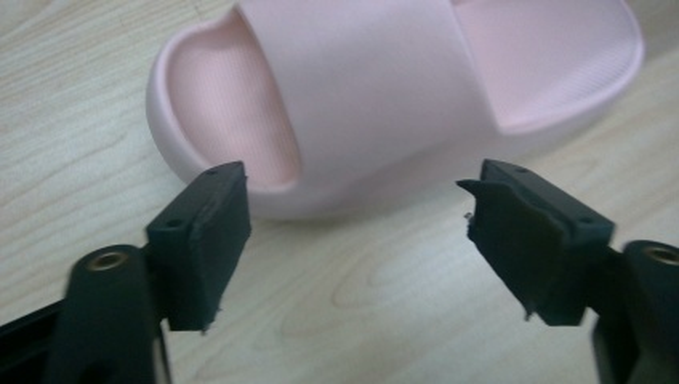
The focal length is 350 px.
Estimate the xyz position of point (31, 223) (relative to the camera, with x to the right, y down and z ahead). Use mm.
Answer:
(-156, 16, 174)

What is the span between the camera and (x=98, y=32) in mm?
191

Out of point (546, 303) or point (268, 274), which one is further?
point (268, 274)

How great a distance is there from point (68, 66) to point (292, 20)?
140 mm

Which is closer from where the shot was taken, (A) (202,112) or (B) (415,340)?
(A) (202,112)

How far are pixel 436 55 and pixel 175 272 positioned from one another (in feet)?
0.392

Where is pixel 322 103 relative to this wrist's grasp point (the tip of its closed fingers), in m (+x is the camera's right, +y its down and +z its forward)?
(-0.011, -0.030, 0.029)

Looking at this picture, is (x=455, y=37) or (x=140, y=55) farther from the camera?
(x=140, y=55)

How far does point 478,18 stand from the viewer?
212 mm

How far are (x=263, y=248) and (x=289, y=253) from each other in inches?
0.54

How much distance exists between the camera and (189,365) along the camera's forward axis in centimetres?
17.2

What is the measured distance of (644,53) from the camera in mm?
218

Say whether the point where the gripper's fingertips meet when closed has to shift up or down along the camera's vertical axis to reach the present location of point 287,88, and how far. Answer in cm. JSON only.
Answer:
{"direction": "up", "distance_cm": 3.6}

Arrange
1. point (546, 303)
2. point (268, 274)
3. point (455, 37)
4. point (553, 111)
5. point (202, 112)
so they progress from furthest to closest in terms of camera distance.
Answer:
point (553, 111) → point (268, 274) → point (202, 112) → point (455, 37) → point (546, 303)

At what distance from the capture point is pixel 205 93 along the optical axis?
0.163 m

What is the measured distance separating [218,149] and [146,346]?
0.120m

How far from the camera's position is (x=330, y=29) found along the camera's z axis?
13.2 cm

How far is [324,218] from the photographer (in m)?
0.187

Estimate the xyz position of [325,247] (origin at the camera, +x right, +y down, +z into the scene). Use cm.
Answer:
(-0.7, 2.9, 18.5)

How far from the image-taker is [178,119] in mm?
151

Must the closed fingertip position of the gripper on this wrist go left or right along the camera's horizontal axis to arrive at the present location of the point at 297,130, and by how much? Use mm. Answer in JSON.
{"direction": "left", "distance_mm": 22}

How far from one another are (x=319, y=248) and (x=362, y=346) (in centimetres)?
5.5

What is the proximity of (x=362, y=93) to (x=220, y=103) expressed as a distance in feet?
0.234

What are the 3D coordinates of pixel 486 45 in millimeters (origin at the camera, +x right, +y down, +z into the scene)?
(89, -89, 210)

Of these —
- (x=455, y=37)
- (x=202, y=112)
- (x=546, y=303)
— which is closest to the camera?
(x=546, y=303)

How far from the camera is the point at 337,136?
0.142 m

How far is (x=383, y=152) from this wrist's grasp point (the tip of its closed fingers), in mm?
45
